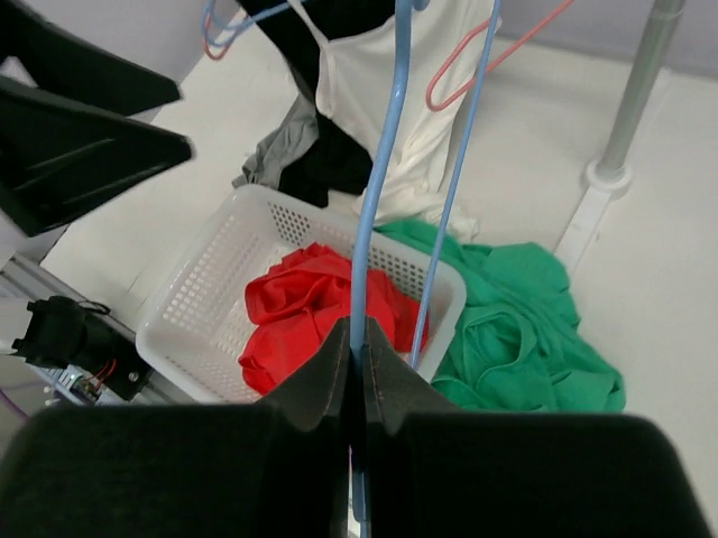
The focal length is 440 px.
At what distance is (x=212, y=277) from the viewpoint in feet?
1.98

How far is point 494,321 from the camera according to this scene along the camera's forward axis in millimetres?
485

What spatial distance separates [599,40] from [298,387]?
78.7 centimetres

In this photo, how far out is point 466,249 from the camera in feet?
1.83

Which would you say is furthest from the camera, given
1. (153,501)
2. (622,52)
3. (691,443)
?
(622,52)

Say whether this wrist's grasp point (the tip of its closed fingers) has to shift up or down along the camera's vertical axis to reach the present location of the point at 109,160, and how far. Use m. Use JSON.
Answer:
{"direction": "up", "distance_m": 0.073}

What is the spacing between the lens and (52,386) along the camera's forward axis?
66.5 centimetres

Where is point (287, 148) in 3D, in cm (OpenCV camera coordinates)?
(-11.7, -20.3, 70.4)

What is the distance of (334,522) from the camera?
0.246ft

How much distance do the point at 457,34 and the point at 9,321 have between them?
616mm

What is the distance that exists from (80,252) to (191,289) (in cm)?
33.0

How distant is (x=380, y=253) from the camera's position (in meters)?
0.53

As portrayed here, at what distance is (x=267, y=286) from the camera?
0.51 m

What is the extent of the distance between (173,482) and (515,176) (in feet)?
2.15

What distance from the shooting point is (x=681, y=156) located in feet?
1.89

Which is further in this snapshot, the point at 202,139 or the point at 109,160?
the point at 202,139

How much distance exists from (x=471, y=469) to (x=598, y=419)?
1.1 cm

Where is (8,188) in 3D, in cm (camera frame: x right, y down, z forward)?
(-15.4, -3.8, 18.9)

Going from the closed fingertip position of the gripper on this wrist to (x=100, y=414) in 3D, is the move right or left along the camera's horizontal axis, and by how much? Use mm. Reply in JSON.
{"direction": "left", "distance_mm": 19}

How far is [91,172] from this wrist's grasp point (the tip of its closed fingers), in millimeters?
157

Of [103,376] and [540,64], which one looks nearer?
[103,376]

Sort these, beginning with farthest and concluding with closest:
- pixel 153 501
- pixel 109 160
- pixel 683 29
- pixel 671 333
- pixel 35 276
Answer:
pixel 35 276, pixel 683 29, pixel 671 333, pixel 109 160, pixel 153 501

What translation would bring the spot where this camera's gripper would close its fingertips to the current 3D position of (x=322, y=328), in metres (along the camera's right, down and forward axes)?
(-0.038, 0.039, 0.304)

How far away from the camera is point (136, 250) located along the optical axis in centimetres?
73.3

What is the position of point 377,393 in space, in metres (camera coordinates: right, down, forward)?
(0.003, 0.022, 0.082)

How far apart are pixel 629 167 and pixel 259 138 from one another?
56.9 centimetres
